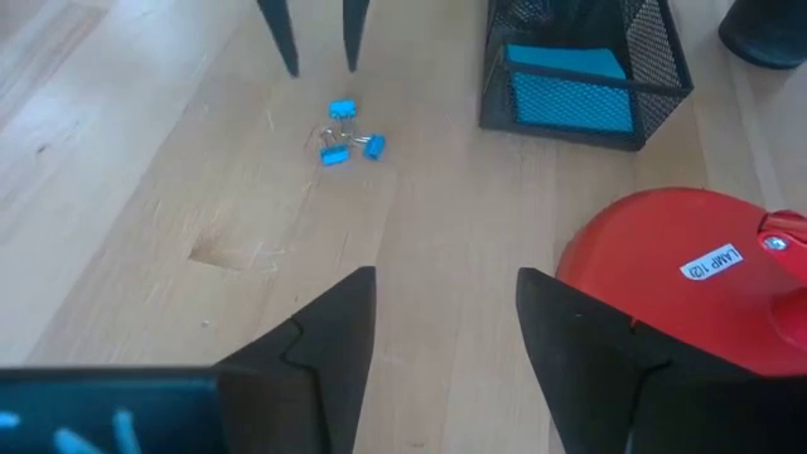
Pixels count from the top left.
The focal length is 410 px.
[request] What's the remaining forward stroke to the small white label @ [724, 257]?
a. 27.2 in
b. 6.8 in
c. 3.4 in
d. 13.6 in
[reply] c.
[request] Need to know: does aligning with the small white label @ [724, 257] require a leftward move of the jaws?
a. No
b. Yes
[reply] a.
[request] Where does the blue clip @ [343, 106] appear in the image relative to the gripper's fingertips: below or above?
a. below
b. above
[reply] b.
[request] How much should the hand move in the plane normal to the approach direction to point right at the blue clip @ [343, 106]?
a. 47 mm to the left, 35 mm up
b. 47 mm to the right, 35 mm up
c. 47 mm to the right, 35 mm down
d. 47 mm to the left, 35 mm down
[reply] a.
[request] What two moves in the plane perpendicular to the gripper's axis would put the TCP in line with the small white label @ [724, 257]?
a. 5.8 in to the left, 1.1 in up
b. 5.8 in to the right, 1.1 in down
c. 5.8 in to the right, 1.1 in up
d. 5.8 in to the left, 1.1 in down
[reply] b.
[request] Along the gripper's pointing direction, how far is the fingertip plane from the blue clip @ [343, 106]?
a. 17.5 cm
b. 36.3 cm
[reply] a.
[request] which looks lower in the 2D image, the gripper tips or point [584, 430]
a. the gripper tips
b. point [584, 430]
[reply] b.
